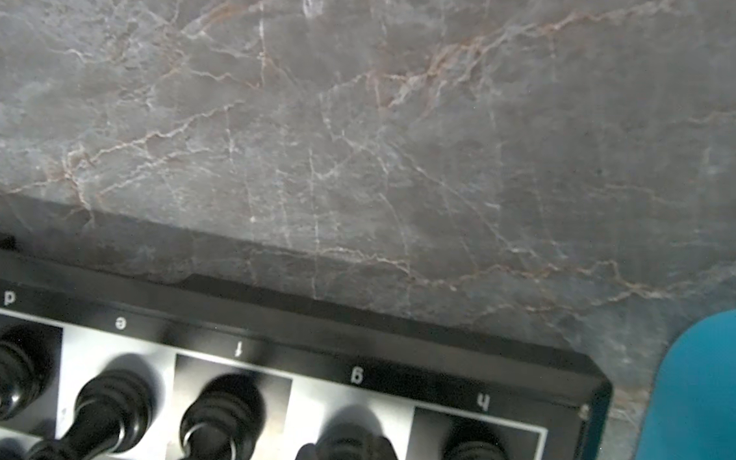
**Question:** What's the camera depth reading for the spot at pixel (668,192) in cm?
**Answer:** The depth is 11.9 centimeters.

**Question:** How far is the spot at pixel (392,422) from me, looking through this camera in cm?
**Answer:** It's roughly 11.3 centimeters from the lens.

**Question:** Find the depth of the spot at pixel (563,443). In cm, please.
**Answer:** Roughly 11.3 centimeters from the viewpoint.

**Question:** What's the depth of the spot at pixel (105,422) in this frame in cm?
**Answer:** About 10.3 centimeters from the camera.

